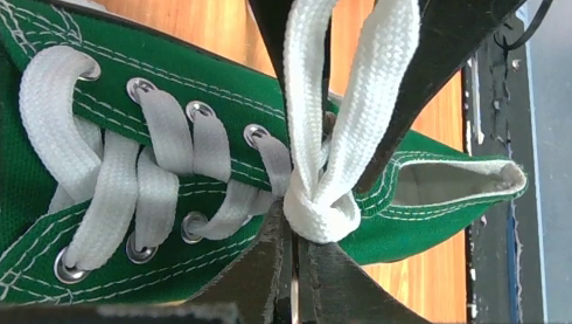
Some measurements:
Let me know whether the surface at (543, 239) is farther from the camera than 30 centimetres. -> yes
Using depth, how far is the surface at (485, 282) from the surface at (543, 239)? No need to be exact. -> 12 centimetres
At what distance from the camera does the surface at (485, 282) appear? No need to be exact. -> 35 centimetres
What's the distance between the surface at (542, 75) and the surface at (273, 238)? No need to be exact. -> 46 centimetres
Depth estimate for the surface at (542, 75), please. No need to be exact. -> 49 centimetres
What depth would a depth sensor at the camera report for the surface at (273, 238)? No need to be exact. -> 12 centimetres
